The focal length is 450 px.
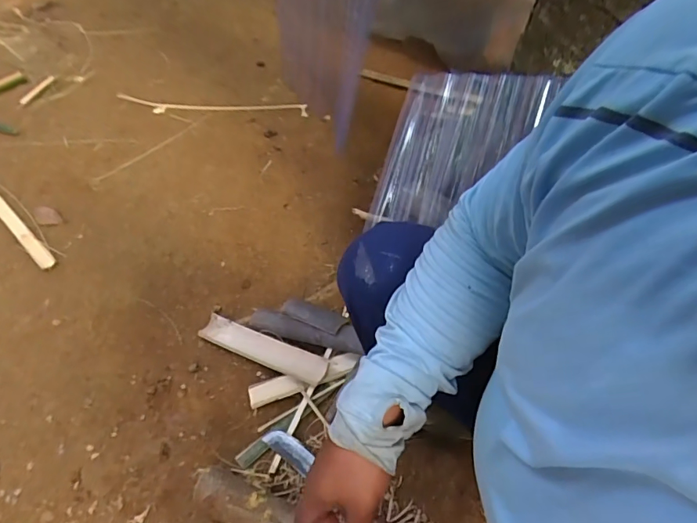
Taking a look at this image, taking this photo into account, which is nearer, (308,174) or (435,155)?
(435,155)

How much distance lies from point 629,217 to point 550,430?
0.413 feet

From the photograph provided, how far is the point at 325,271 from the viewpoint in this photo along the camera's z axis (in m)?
1.204

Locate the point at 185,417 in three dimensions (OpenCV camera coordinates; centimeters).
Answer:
(-34.4, 33.0, 94.7)

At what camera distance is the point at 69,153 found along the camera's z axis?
167.8cm

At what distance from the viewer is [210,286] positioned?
121.9 centimetres

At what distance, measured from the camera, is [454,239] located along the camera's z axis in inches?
16.24

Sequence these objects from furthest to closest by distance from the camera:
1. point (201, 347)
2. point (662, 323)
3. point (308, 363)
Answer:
point (201, 347)
point (308, 363)
point (662, 323)

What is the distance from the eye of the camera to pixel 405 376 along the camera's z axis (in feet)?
1.315

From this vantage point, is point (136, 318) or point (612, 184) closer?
point (612, 184)

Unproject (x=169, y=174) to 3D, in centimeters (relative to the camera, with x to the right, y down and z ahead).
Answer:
(-63.7, -31.1, 159.5)

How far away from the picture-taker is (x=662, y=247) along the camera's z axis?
18.0cm

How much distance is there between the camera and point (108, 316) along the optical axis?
1146mm

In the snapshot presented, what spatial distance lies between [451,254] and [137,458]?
2.690 feet

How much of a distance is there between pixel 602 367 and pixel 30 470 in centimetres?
111.3

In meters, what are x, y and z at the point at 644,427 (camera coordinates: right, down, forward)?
(0.122, 0.069, 0.185)

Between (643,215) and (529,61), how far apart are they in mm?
756

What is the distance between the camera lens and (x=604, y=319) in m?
0.206

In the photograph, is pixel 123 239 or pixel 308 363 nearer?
pixel 308 363

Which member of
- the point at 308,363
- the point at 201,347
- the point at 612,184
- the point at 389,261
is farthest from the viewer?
the point at 201,347

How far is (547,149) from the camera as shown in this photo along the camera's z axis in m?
0.244

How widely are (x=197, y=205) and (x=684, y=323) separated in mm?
1406

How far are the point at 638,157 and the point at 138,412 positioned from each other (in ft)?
3.438
